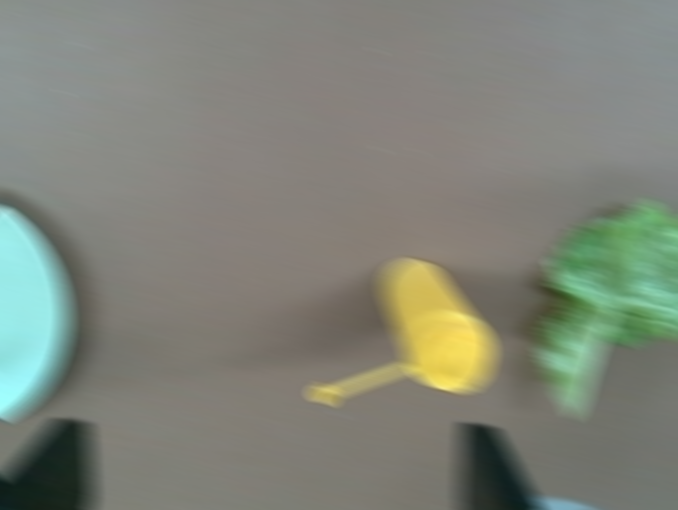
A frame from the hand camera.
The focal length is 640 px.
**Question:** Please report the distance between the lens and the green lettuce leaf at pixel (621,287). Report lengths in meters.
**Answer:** 0.496 metres

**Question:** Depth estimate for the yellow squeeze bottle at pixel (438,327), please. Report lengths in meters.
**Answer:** 0.375 metres

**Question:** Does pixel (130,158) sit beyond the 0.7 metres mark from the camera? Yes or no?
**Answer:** no

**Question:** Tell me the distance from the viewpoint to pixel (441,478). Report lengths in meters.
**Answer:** 0.548 metres

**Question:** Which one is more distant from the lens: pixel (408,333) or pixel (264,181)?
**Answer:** pixel (264,181)

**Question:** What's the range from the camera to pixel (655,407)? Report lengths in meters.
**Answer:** 0.542 metres

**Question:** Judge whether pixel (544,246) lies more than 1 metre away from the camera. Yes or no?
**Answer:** no

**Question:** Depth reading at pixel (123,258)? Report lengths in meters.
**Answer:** 0.499 metres

